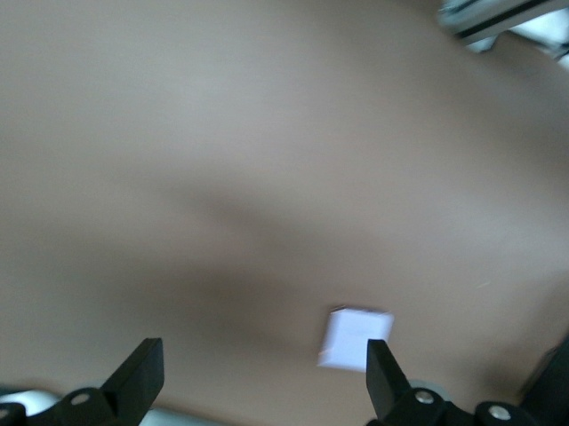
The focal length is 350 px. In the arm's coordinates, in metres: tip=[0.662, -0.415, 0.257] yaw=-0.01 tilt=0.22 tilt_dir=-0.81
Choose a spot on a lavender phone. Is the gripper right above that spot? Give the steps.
Lavender phone: at (355, 337)
Where the gripper would land: (244, 215)
Error right in the picture ≈ 0.143 m
Error up in the picture ≈ -0.182 m
Picture right, in the arm's axes = (cos(yaw), sin(yaw)) = (cos(-0.01), sin(-0.01)) = (1.000, -0.010)
Picture up, in the arm's axes = (-sin(yaw), cos(yaw)) = (0.010, 1.000)
Move = error right × picture right + error up × picture up = 0.143 × (1.000, -0.010) + (-0.182) × (0.010, 1.000) = (0.141, -0.183) m
Target = tip + move = (0.662, -0.415) + (0.141, -0.183) = (0.803, -0.598) m
Length of the move = √(0.141² + (-0.183)²) = 0.231 m
Lined up (within 0.02 m)? 0.231 ≥ 0.02, so no
